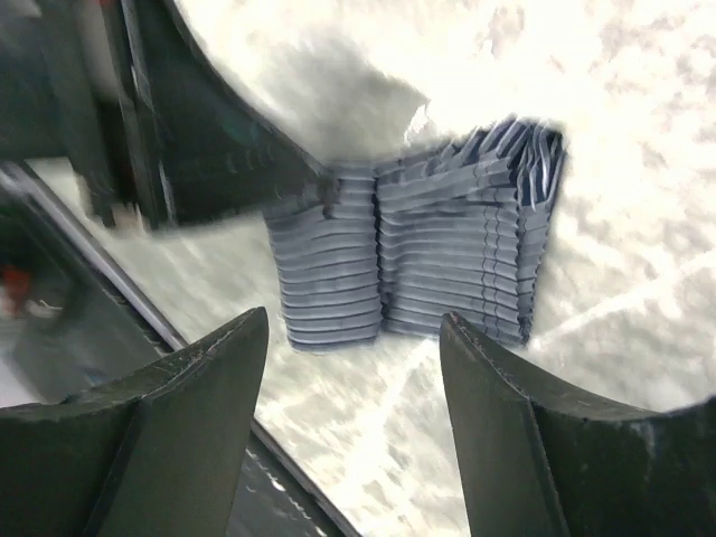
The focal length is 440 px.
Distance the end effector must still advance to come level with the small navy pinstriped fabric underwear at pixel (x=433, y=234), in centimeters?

approx. 7.6 cm

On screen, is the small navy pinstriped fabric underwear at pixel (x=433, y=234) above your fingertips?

yes

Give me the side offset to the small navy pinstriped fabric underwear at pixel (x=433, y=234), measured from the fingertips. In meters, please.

right 0.039 m

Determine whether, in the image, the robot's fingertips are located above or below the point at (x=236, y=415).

above

